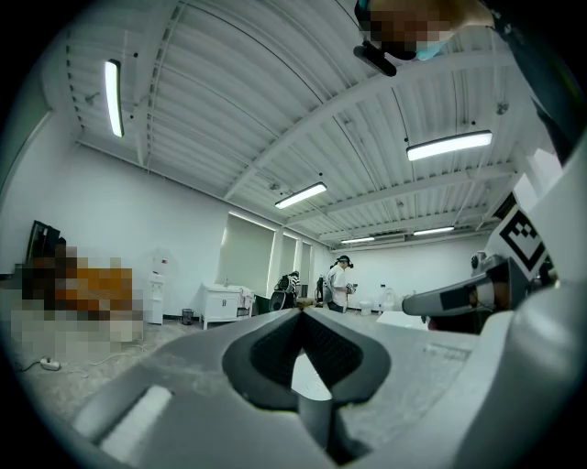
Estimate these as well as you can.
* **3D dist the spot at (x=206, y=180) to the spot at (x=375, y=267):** 5.62 meters
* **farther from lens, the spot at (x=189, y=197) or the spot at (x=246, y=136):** the spot at (x=189, y=197)
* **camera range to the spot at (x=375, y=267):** 4.54 meters
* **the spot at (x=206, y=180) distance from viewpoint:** 2.48 meters
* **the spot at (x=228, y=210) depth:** 3.07 meters
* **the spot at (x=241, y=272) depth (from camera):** 3.15 meters
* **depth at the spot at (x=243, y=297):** 2.52 meters
